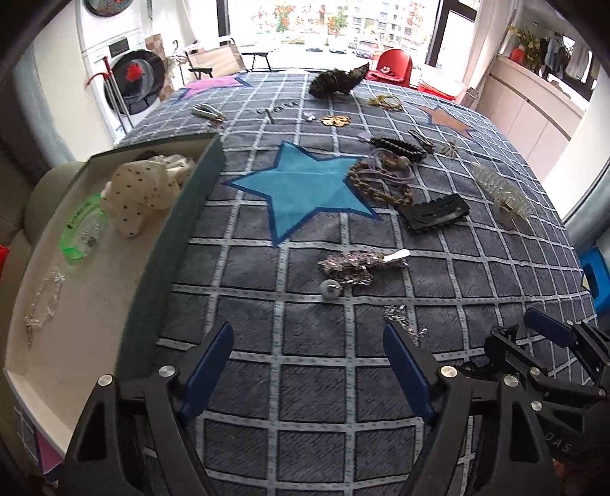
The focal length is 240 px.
Please report the distance between the lens and the box at (168, 237). Answer in mm. Roughly is fine.
132
Let me know the depth of the black barrette at (435, 212). Answer in mm. Roughly is fine.
182
Give me the range from the camera to point (448, 332). Answer in mm. Roughly is fine.
135
Check whether the distance from the camera to the dotted scrunchie at (141, 191) exceeds 300 mm. (Y/N)
N
the camera and the silver brooch at (355, 263) more than 70 mm apart? (Y/N)
Y
Who's closer to the camera, the checked tabletop at (313, 385) or point (417, 361)?
point (417, 361)
Estimate, in the real 3D scene, the distance from the silver brooch at (355, 263) to the box at (168, 237). Answer in mm. Roughly is fine.
123
